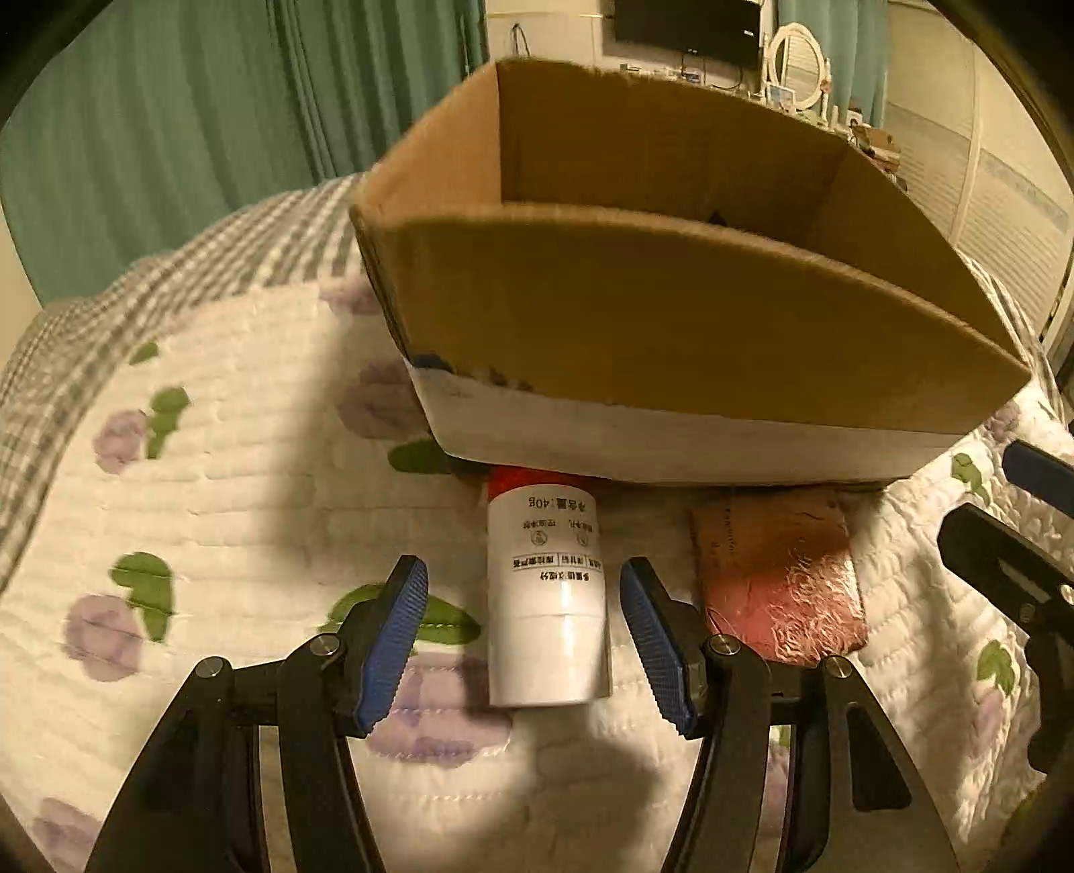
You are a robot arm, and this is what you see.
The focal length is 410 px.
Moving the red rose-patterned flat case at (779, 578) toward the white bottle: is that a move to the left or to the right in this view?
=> Left
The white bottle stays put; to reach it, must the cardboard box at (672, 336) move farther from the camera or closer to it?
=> Farther
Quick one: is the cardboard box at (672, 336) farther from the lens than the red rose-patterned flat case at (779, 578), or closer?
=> Closer
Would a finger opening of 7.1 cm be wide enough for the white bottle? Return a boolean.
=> True
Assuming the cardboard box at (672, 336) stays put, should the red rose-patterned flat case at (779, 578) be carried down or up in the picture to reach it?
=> Up
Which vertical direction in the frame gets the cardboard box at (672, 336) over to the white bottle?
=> Down
